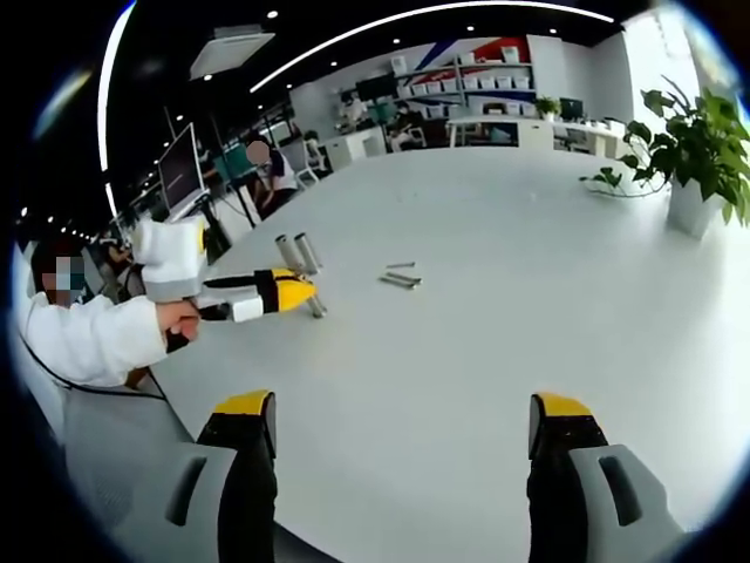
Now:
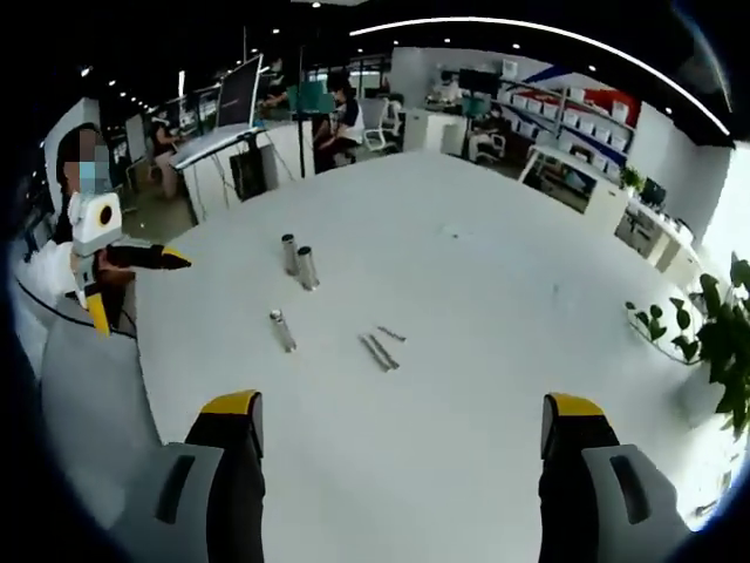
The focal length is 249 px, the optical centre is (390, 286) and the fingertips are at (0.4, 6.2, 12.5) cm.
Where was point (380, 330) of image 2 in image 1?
[391, 267]
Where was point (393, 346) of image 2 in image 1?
[408, 271]
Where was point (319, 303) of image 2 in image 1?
[330, 275]
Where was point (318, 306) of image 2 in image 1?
[330, 277]
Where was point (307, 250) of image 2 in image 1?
[302, 234]
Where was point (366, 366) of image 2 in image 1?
[394, 293]
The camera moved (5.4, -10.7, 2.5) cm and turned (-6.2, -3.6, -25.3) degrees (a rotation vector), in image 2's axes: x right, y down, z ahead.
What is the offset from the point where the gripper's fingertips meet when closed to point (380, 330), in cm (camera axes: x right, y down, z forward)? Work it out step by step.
Match in image 1: (391, 267)
Lens distortion: small
Corrected for the turn = (391, 267) rotated by (6.2, 3.6, 25.3) degrees = (420, 246)
Shift in y = 246 - 330 = -84 px
Pixels from centre = 246 - 286 = -40 px
Depth = (focal length · move down - pixels from centre · move ahead) / shift = (249 · (-10.7) - (-40) · 2.5) / (-84) = (-2664.3 - (-100)) / (-84) = -2564.3 / (-84) = 30.5 cm
Right of the camera = (x - centre x) · depth / focal length = (380 - 390) · 30.5 / 249 = -1.2 cm
Down from the camera = (y - centre y) · depth / focal length = (330 - 286) · 30.5 / 249 = 5.4 cm
From the fingertips = (right, down, depth) - fingertips = (-1.2, 5.4, 30.5) - (0.4, 6.2, 12.5) = (-1.6, -0.8, 18.0) cm
Would the fingertips close on that exact spot? no
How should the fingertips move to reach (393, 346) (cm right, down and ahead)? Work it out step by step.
Match in image 1: (408, 271)
Lens distortion: small
Corrected for the turn = (408, 271) rotated by (6.2, 3.6, 25.3) degrees = (434, 257)
Shift in y = 257 - 346 = -89 px
Pixels from centre = 257 - 286 = -29 px
Depth = (focal length · move down - pixels from centre · move ahead) / shift = (249 · (-10.7) - (-29) · 2.5) / (-89) = (-2664.3 - (-72.5)) / (-89) = -2591.8 / (-89) = 29.1 cm
Right of the camera = (x - centre x) · depth / focal length = (393 - 390) · 29.1 / 249 = 0.4 cm
Down from the camera = (y - centre y) · depth / focal length = (346 - 286) · 29.1 / 249 = 7.0 cm
From the fingertips = (right, down, depth) - fingertips = (0.4, 7.0, 29.1) - (0.4, 6.2, 12.5) = (0.0, 0.8, 16.6) cm
Would the fingertips close on that exact spot? no
